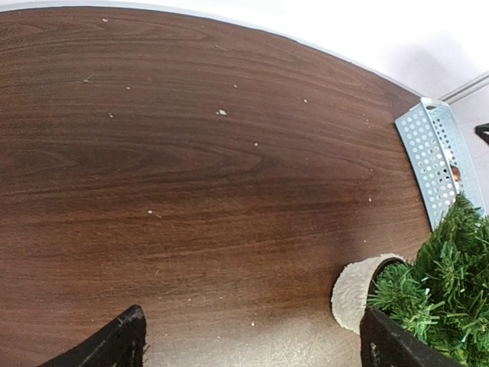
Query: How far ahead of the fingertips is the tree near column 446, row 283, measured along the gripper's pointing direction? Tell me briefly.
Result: Still 3.1 cm.
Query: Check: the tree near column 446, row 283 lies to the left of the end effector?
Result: no
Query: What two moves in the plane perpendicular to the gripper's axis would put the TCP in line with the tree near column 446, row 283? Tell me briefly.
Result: The gripper should go 12.7 cm right and 2.2 cm down.
